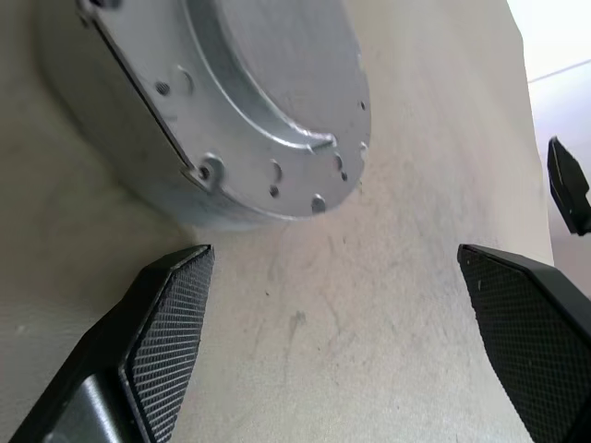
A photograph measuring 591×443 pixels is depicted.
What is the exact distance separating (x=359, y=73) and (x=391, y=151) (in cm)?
8.3

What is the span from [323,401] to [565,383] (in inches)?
3.37

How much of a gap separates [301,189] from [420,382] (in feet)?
0.463

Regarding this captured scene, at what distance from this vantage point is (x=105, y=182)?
87mm

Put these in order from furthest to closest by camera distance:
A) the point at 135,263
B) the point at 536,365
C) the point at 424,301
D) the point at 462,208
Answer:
1. the point at 462,208
2. the point at 424,301
3. the point at 135,263
4. the point at 536,365

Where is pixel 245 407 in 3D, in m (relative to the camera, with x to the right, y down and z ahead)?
(-0.015, 0.053, 0.106)

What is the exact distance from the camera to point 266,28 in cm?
9.2

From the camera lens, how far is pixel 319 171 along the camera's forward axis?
0.358 feet

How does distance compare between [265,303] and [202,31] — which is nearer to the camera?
[202,31]

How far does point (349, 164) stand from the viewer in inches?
4.57

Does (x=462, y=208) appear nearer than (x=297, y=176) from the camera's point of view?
No

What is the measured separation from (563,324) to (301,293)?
3.27 inches

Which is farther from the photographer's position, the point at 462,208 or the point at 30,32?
the point at 462,208

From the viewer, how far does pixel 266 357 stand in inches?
4.51

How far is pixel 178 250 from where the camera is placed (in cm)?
9.3

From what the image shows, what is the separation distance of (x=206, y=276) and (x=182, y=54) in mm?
52

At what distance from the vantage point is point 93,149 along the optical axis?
8.6 centimetres

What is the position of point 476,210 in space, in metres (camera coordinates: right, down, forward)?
(0.154, -0.012, 0.310)

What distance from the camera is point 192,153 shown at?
0.241ft

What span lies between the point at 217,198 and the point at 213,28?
0.037 meters

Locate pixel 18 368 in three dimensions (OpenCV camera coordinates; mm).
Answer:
(-54, 28, 70)

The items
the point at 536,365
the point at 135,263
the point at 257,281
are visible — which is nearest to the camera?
the point at 536,365

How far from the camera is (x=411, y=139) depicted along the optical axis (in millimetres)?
231
